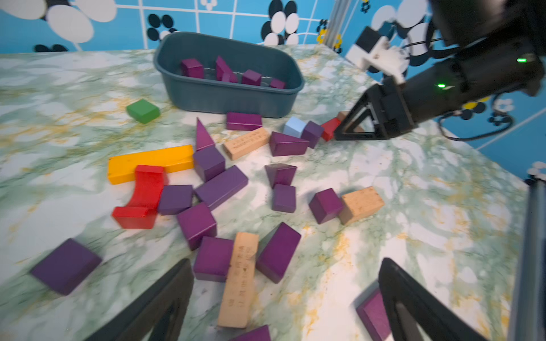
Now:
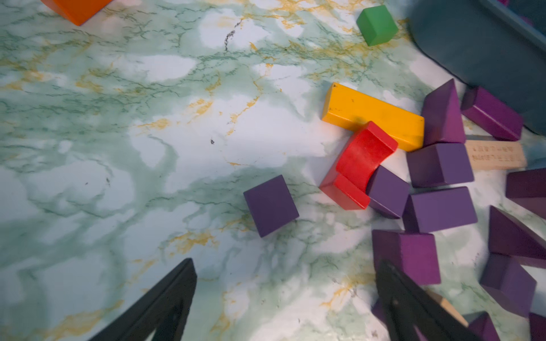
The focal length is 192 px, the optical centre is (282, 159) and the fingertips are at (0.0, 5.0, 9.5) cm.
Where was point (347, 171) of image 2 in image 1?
[138, 203]
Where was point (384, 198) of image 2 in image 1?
[171, 202]
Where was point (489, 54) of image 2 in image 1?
[214, 97]
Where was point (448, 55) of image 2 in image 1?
[200, 106]
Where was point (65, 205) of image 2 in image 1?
out of view
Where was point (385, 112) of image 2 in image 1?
[160, 155]
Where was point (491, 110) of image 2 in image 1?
[239, 119]
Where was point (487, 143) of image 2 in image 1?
[242, 136]
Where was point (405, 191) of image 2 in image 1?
[189, 190]
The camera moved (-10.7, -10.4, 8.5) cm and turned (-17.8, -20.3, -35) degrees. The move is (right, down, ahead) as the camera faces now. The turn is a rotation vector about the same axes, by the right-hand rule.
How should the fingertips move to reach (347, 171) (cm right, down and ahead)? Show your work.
Match in image 1: (138, 203)
Lens distortion: small
Corrected for the turn = (138, 203) rotated by (17.8, 20.3, 35) degrees = (236, 84)
Parallax in x = 236 − 347 = -111 px
Pixels from centre = 236 − 282 = -46 px
Depth = (focal length × move right − pixels from centre × move ahead) ÷ parallax = (192 × (-10.7) − (-46) × 8.5) ÷ (-111) = (-2054.4 − (-391)) ÷ (-111) = -1663.4 ÷ (-111) = 15.0 cm
Right of the camera = (x − centre x) × depth ÷ focal length = (347 − 282) × 15.0 ÷ 192 = 5.1 cm
Down from the camera = (y − centre y) × depth ÷ focal length = (171 − 159) × 15.0 ÷ 192 = 0.9 cm
Offset = (right, down, depth) − fingertips = (5.1, 0.9, 15.0) − (0.0, 5.0, 9.5) = (5.1, -4.1, 5.5) cm
Between the fingers? no
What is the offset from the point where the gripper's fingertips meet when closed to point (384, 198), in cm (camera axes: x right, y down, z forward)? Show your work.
Match in image 1: (171, 202)
Lens distortion: small
Corrected for the turn = (171, 202) rotated by (17.8, 20.3, 35) degrees = (257, 98)
Parallax in x = 257 − 384 = -127 px
Pixels from centre = 257 − 282 = -25 px
Depth = (focal length × move right − pixels from centre × move ahead) ÷ parallax = (192 × (-10.7) − (-25) × 8.5) ÷ (-127) = (-2054.4 − (-212.5)) ÷ (-127) = -1841.9 ÷ (-127) = 14.5 cm
Right of the camera = (x − centre x) × depth ÷ focal length = (384 − 282) × 14.5 ÷ 192 = 7.7 cm
Down from the camera = (y − centre y) × depth ÷ focal length = (198 − 159) × 14.5 ÷ 192 = 2.9 cm
Offset = (right, down, depth) − fingertips = (7.7, 2.9, 14.5) − (0.0, 5.0, 9.5) = (7.7, -2.1, 5.0) cm
Between the fingers? no
